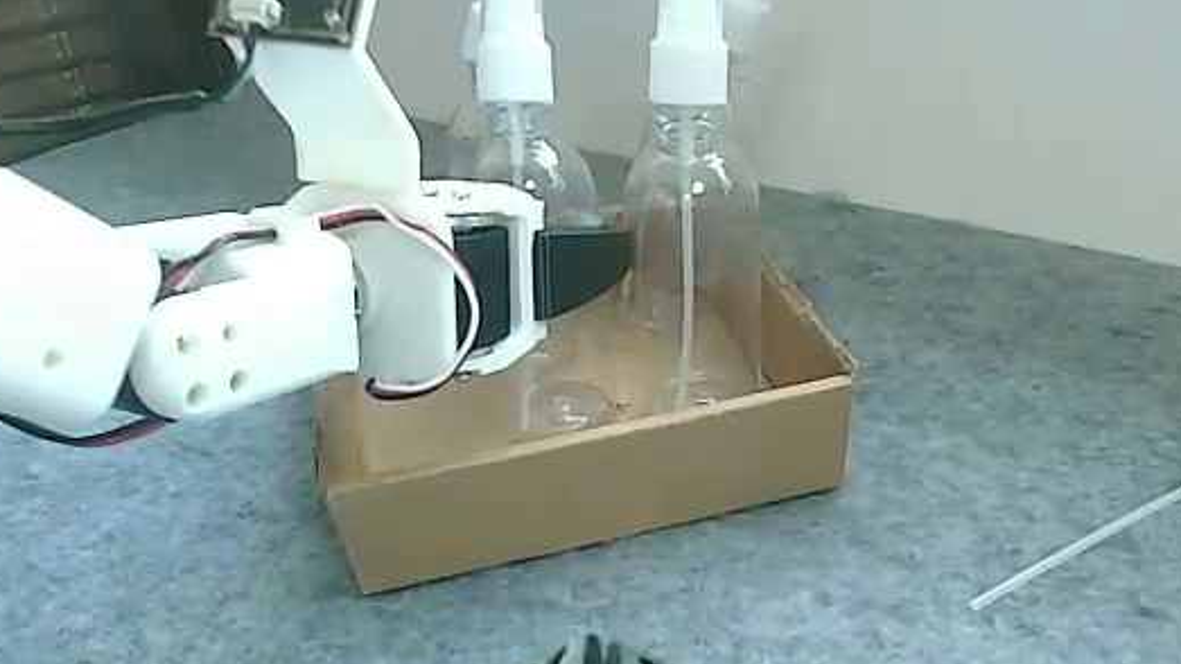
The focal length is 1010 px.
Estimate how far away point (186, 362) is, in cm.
19.6
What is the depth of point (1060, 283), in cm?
41.9
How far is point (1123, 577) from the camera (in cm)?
28.6
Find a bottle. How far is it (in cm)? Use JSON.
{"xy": [694, 285], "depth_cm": 31.8}
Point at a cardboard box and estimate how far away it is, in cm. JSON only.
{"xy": [434, 488], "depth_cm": 27.6}
